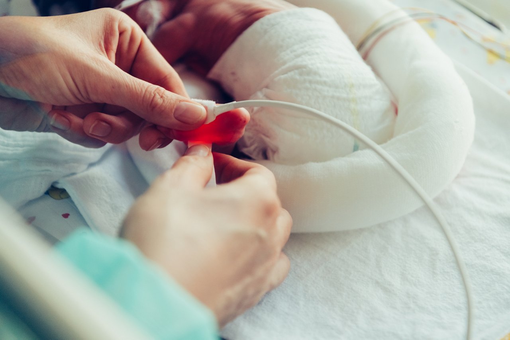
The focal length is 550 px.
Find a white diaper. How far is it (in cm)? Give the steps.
Position in the image: (305, 83)
Endpoints: (234, 42), (383, 141)
Apparent size = √((383 - 234)² + (141 - 42)²) = 179 px
Actual size ≈ 12.5 cm
Depth = focal length · actual size / apparent size = 550 · 12.5 / 179 = 38.4 cm
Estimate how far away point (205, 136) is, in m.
0.324
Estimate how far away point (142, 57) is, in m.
0.374
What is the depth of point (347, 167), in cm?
35.1
